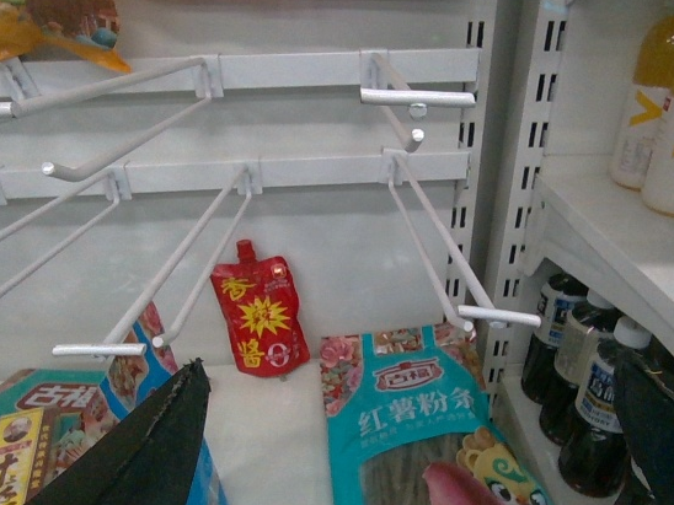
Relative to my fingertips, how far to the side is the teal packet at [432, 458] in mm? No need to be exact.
right: 54

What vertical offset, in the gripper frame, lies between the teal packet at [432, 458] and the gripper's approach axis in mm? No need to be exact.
down: 306

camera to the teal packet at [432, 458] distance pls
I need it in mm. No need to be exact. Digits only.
453

